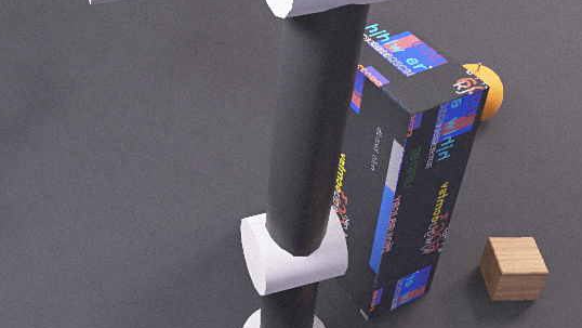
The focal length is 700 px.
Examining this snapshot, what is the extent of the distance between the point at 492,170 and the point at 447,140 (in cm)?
28.9

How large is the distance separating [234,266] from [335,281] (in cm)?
9.5

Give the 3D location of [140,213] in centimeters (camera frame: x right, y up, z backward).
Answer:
(-15.3, -5.1, -70.2)

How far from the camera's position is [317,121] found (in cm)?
37.4

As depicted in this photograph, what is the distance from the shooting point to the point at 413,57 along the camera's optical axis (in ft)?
1.69

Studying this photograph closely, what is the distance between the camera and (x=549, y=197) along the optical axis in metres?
0.75

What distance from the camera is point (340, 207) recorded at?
600mm

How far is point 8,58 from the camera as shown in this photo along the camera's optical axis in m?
0.88

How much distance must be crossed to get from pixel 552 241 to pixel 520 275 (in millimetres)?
98

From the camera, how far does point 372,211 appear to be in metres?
0.55

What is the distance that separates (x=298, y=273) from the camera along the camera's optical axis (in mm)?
470

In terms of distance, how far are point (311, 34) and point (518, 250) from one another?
390 mm

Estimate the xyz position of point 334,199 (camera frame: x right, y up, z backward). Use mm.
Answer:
(37, -30, -604)

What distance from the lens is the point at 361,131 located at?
52.7cm

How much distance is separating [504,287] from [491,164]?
183mm

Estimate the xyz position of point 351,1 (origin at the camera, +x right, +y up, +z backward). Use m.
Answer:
(0.027, 0.073, -0.317)

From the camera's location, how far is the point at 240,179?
74.6 centimetres
